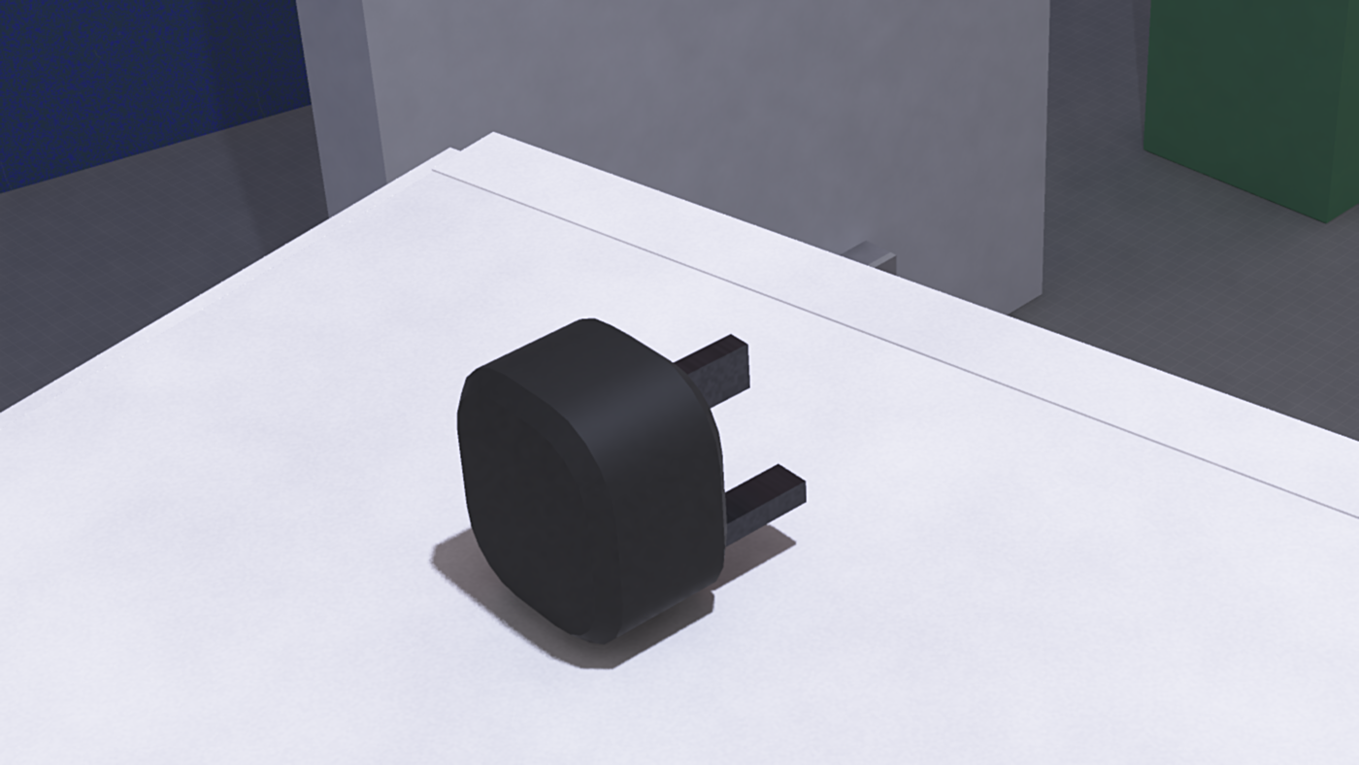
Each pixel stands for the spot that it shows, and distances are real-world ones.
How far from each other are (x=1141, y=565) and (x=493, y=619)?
0.10m

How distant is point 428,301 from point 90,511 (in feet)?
0.25

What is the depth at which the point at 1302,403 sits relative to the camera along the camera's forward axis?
273.1 cm

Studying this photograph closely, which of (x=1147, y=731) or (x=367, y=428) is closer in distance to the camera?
(x=1147, y=731)

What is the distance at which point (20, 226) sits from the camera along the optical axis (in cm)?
320.0

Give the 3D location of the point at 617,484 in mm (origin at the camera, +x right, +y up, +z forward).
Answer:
(-9, -14, 355)

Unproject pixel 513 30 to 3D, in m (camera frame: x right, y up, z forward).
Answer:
(-0.142, 0.303, 2.211)

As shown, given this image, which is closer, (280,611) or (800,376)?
(280,611)

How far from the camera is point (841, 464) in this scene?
41.2 cm

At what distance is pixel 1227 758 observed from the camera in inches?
13.81

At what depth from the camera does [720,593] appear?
387mm

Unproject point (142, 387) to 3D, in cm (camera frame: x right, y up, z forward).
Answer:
(-9.3, -0.1, 44.2)

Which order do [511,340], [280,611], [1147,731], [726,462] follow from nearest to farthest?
[1147,731] → [280,611] → [726,462] → [511,340]

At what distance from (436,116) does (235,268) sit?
3.154 ft

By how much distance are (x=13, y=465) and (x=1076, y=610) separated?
0.578ft

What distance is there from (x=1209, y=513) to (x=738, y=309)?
9.7cm

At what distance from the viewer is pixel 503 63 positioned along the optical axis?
7.274ft

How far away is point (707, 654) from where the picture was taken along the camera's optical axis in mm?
375

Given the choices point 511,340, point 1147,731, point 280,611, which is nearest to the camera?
point 1147,731

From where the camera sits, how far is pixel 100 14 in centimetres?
322.3

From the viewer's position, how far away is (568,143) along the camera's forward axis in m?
2.31

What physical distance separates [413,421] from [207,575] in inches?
1.91
